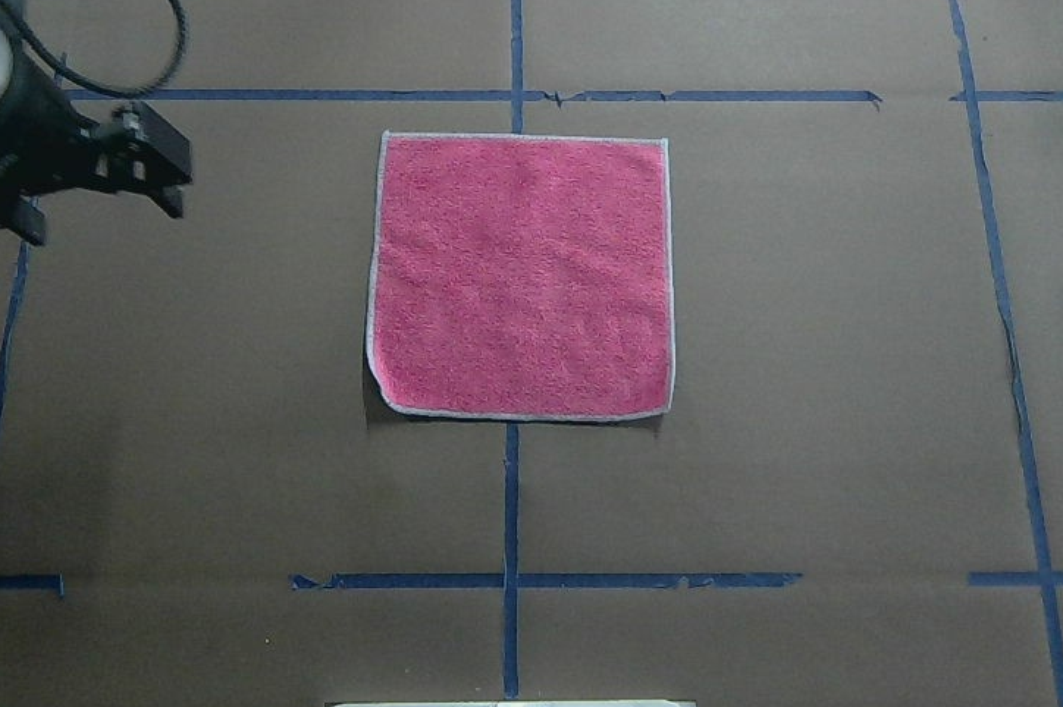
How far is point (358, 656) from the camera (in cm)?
73.7
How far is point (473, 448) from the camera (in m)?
0.79
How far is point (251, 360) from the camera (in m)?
0.82
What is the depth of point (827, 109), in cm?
89.8
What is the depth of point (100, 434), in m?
0.79
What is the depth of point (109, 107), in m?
0.89
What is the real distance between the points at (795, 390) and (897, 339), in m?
0.09
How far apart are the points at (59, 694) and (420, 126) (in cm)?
50.5
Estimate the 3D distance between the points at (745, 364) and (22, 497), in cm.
56.2
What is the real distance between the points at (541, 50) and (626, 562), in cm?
43.7
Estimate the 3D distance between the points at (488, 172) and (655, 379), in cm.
22.2
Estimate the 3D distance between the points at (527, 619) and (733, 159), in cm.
40.8
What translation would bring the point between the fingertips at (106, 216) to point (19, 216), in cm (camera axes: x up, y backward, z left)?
0.0, 2.4, 4.4
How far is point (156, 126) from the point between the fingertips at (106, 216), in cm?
10.7
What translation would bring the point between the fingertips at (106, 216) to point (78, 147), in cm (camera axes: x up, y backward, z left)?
3.8, 9.9, -2.6
